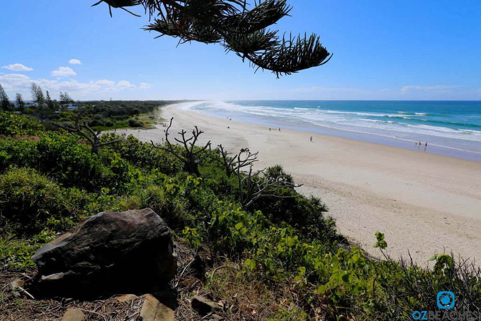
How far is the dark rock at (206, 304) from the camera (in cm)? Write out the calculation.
Endpoints: (191, 296), (221, 310)
Physical size ≈ 28.3 cm
Apparent size = √((221 − 191)² + (310 − 296)²) = 33 px
Focal length ≈ 230 px
Distance from the camera = focal length × physical size ÷ apparent size = 230 × 28.3 ÷ 33 = 197.2 cm
